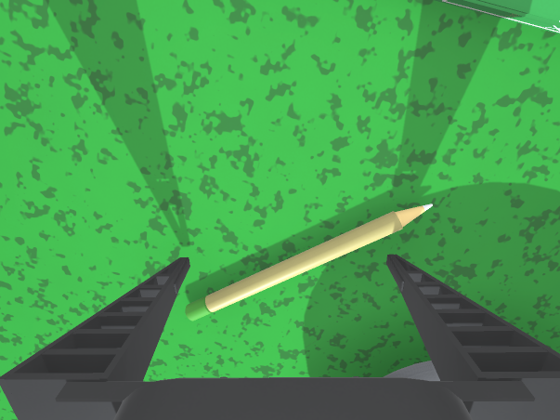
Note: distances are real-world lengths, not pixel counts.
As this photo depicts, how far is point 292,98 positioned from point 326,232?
6.8 cm

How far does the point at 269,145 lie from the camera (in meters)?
0.15

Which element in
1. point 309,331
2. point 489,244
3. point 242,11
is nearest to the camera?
point 242,11

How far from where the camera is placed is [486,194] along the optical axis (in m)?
0.16

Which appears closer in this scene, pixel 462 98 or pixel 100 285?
pixel 462 98

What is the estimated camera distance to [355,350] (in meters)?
0.20

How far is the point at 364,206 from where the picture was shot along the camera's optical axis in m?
0.16

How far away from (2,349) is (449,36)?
29.6 cm

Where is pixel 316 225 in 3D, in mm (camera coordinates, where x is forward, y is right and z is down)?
(164, 18, 8)

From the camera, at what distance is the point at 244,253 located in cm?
17.0

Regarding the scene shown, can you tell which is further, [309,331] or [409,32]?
[309,331]

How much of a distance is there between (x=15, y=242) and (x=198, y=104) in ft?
0.41

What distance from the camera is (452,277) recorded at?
176 millimetres

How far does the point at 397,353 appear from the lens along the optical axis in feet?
0.65

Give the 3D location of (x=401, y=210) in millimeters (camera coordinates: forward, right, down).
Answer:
(160, 60, 0)

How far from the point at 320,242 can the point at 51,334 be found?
0.17 m

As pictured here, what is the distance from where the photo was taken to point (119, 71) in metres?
0.14
